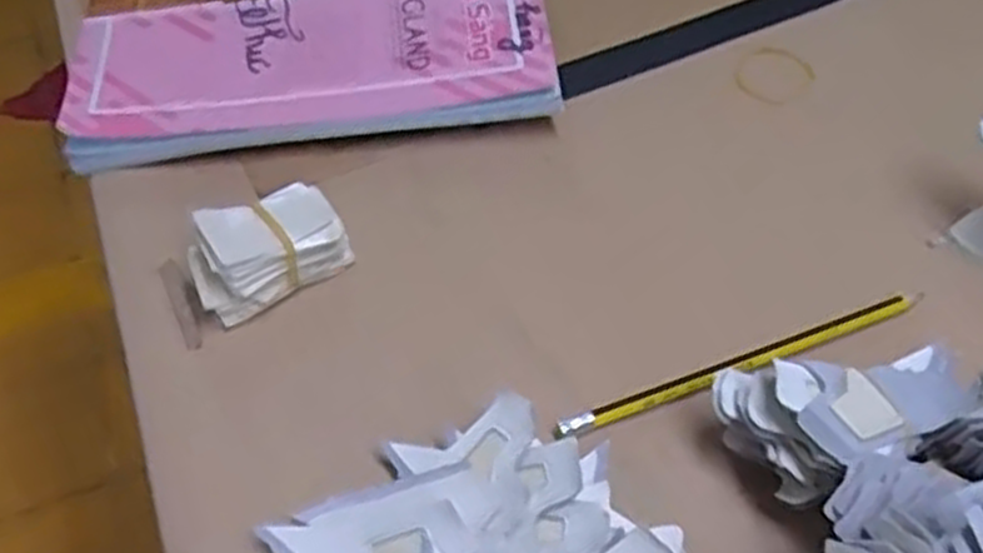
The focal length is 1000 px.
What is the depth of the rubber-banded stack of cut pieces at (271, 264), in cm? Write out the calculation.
Edges: (191, 277), (341, 220)
Real size across the line of sight ≈ 7.3 cm
Size in the image = √((341 − 191)² + (277 − 220)²) = 160 px
Distance from the camera = focal length × real size / size in the image = 1000 × 7.3 / 160 = 45.6 cm
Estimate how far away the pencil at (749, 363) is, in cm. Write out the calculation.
Edges: (553, 435), (915, 299)
Real size across the line of sight ≈ 16.4 cm
Size in the image = √((915 − 553)² + (435 − 299)²) = 387 px
Distance from the camera = focal length × real size / size in the image = 1000 × 16.4 / 387 = 42.4 cm
